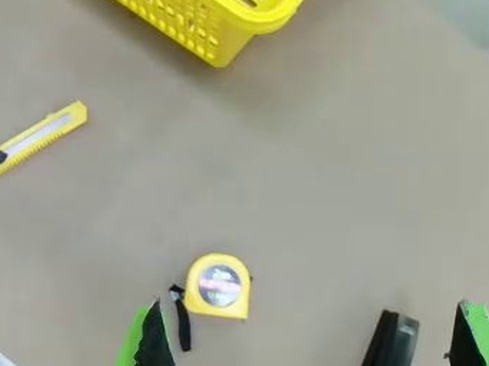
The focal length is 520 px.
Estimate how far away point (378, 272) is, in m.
0.524
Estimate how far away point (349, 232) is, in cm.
52.5
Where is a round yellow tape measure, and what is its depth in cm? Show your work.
Pixel: (216, 278)
Edges: (188, 281), (249, 288)
Span in pixels = √((249 − 188)² + (288 − 281)²) = 61 px
True span ≈ 5.6 cm
Distance from the camera = focal length × true span ÷ span in pixels = 520 × 5.6 ÷ 61 = 47.7 cm
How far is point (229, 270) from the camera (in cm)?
46.3
